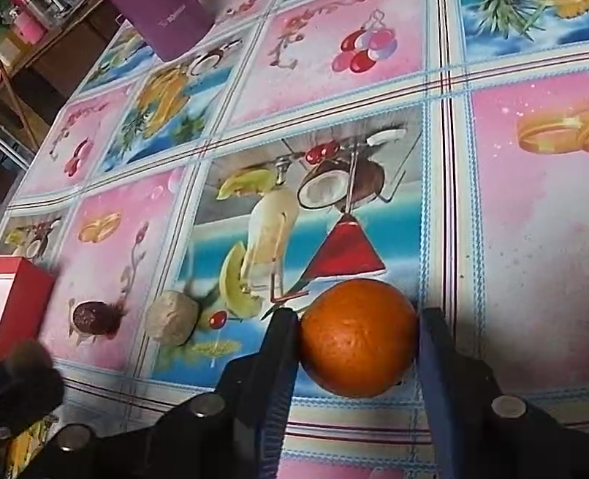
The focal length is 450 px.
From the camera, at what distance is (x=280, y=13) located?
327mm

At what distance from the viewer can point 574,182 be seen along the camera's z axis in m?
0.135

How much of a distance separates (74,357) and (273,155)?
0.167m

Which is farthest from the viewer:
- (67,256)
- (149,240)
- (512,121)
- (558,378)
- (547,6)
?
(67,256)

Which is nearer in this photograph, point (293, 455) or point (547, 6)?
point (293, 455)

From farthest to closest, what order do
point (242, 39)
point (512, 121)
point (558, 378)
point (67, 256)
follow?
point (242, 39)
point (67, 256)
point (512, 121)
point (558, 378)

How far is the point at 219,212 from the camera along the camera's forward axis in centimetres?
23.0

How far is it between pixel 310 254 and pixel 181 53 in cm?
29.6

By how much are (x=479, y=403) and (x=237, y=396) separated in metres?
0.046

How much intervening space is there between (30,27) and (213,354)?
6.207 ft

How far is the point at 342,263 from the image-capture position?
0.173m

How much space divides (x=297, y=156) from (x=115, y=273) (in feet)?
0.432

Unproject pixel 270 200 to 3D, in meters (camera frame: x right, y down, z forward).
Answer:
(-0.012, -0.018, 0.213)

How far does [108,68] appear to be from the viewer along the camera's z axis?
488 mm

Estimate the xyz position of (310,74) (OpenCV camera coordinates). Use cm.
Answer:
(0.8, -9.7, 25.4)

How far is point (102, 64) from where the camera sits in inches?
19.83

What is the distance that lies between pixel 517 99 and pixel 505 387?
0.388ft

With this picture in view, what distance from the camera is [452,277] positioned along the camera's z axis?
0.145 m

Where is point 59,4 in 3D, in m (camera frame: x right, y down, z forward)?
(-0.975, -0.900, 1.445)

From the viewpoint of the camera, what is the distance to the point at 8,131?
6.431 feet

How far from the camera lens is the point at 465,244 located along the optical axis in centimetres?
14.8

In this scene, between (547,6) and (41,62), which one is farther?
(41,62)

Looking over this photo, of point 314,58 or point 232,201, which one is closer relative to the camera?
point 232,201
